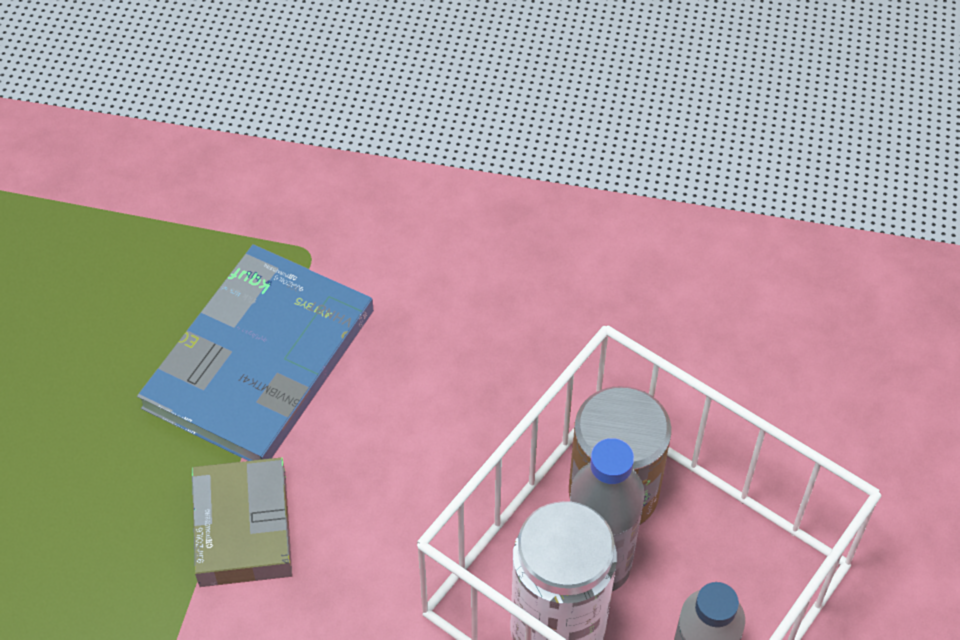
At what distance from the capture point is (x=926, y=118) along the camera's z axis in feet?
8.630

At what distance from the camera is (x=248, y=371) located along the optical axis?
1.364 m

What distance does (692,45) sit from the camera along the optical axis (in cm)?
272.2

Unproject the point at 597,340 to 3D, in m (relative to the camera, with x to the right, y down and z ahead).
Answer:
(0.091, 0.016, 1.258)

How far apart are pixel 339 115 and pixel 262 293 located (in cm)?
126.3

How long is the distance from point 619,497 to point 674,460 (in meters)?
0.190

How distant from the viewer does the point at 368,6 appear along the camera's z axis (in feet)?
9.096

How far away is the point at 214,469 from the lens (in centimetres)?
130.4

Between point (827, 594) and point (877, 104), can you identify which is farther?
point (877, 104)

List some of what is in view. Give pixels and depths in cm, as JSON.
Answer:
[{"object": "box", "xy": [241, 522], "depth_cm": 127.7}, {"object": "jar", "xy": [564, 571], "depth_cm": 111.8}]

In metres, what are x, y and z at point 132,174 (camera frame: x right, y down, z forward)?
(-0.325, -0.136, 1.511)

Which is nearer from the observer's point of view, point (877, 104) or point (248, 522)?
point (248, 522)

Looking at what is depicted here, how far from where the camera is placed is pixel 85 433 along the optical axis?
1.353m

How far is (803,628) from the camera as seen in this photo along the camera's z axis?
124.7 centimetres

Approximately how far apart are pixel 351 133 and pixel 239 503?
1398mm

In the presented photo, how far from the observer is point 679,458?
133.2 centimetres

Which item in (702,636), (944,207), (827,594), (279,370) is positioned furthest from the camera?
(944,207)

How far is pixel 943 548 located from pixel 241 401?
1.917 feet
